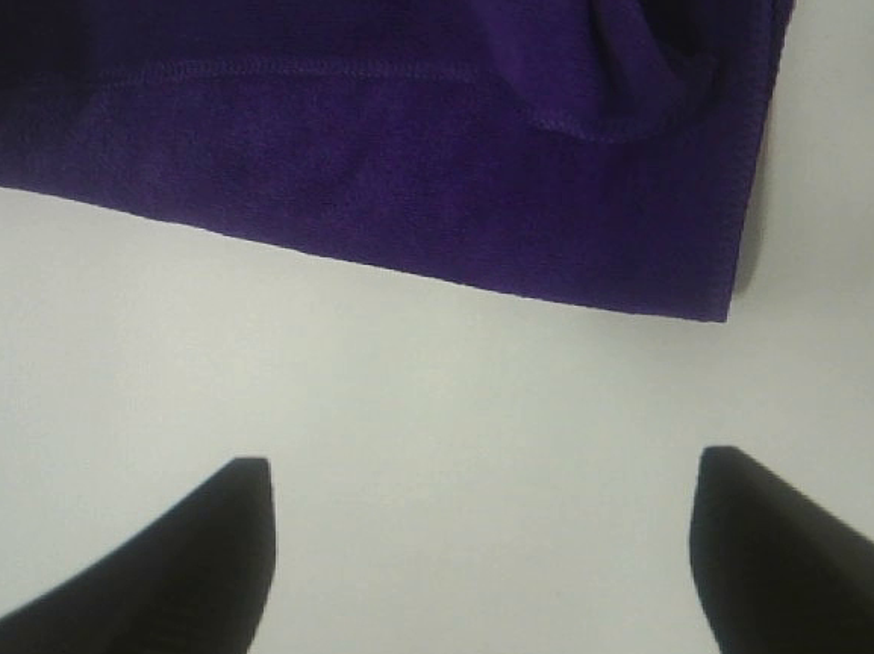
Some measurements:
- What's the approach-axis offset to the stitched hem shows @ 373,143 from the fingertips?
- 145 mm
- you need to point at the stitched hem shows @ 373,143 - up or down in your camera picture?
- up
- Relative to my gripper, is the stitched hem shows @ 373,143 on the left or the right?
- left
